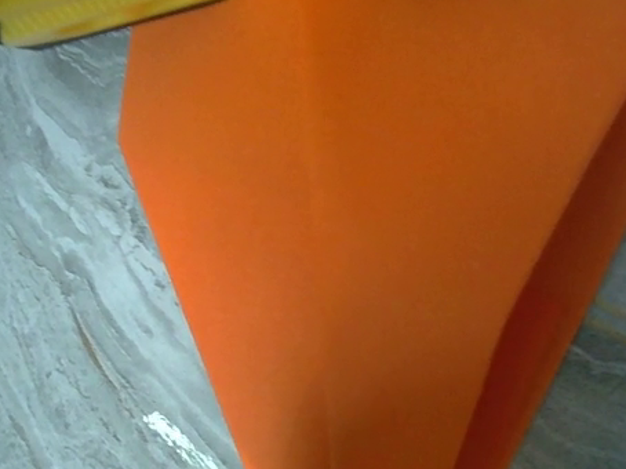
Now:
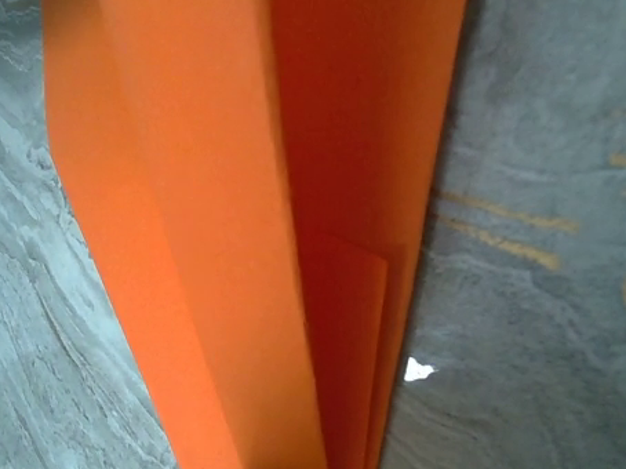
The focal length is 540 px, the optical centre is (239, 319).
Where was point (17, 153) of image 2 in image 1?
[70, 163]
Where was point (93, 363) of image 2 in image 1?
[138, 387]
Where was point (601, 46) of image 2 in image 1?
out of view
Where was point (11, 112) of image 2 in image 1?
[71, 120]
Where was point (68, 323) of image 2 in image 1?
[110, 343]
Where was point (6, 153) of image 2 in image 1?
[53, 160]
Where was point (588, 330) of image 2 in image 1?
out of view
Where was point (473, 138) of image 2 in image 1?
out of view
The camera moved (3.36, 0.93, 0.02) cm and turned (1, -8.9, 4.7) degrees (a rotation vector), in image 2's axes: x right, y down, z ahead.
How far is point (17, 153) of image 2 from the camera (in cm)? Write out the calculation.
In image 1: (70, 163)
Lens distortion: small
Without the rotation = (70, 163) rotated by (-1, 8.9, -4.7) degrees = (148, 189)
Disparity in x = 148 - 17 = 131 px
Pixels from centre = 148 - 239 = -91 px
Depth = (focal length * move right - pixels from centre * move ahead) / disparity = (540 * 3.36 - (-91) * 0.02) / 131 = (1814.4 - (-1.82)) / 131 = 1816.22 / 131 = 13.9 cm
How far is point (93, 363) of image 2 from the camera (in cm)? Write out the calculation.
In image 1: (138, 387)
Lens distortion: small
Without the rotation = (138, 387) rotated by (-1, 8.9, -4.7) degrees = (229, 400)
Disparity in x = 229 - 93 = 136 px
Pixels from centre = 229 - 239 = -10 px
Depth = (focal length * move right - pixels from centre * move ahead) / disparity = (540 * 3.36 - (-10) * 0.02) / 136 = (1814.4 - (-0.2)) / 136 = 1814.6 / 136 = 13.3 cm
